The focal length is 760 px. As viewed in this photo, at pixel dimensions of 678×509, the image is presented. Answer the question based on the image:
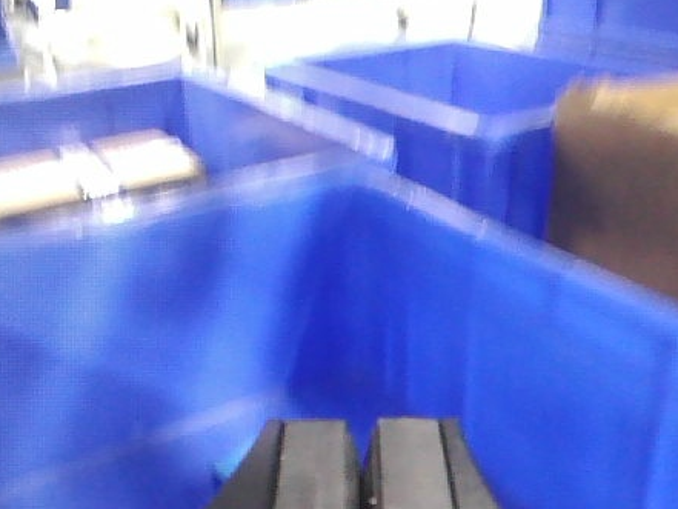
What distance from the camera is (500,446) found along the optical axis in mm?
468

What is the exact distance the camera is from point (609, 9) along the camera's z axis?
1.08 metres

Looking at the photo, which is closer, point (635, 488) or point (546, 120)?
point (635, 488)

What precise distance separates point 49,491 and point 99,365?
0.09 metres

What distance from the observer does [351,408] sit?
56.6cm

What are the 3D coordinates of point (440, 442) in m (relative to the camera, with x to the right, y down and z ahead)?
(0.014, 0.026, 0.107)

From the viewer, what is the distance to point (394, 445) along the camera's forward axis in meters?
0.10

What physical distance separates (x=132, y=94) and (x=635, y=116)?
613 mm

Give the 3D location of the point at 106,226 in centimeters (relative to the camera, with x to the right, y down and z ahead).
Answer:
(-14.4, -1.7, 47.7)

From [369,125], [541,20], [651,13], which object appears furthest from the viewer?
[541,20]

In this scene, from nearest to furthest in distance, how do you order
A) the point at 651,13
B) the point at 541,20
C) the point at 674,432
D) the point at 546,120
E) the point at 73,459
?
1. the point at 674,432
2. the point at 73,459
3. the point at 546,120
4. the point at 651,13
5. the point at 541,20

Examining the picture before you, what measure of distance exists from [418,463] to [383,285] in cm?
45.7

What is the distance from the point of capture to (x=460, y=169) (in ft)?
2.25

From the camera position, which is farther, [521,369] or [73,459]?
[73,459]

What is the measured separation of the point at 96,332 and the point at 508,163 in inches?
14.57

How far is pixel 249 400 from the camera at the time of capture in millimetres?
574

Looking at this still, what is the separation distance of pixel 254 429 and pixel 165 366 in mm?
78

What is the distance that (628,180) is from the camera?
0.60 m

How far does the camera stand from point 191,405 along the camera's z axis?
1.813ft

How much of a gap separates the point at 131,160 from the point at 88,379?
43.8cm

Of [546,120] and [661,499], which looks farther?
[546,120]

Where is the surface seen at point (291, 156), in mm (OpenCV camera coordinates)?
(-46, -96, 744)

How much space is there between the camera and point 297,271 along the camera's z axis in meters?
0.56
